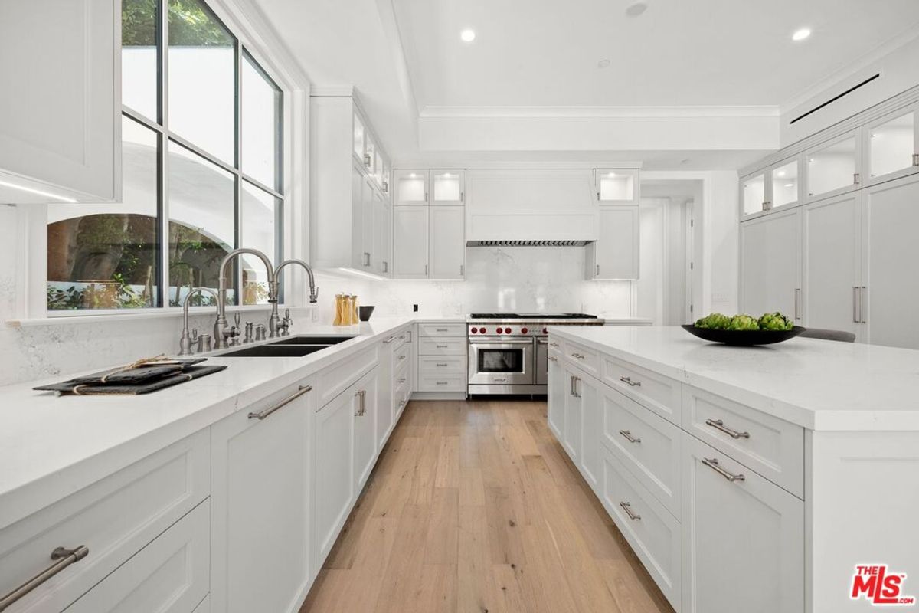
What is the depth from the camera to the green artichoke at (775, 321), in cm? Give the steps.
Edges: (757, 323), (793, 322)
Actual span parallel to the image plane ≈ 14.1 cm
Span in pixels = √((793 − 757)² + (323 − 322)²) = 36 px
Focal length ≈ 380 px
Depth = focal length × actual span / span in pixels = 380 × 14.1 / 36 = 148.8 cm
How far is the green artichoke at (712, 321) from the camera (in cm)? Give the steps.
Edges: (694, 321), (730, 321)
Actual span parallel to the image plane ≈ 15.1 cm
Span in pixels = 730 − 694 = 36 px
Depth = focal length × actual span / span in pixels = 380 × 15.1 / 36 = 159.4 cm
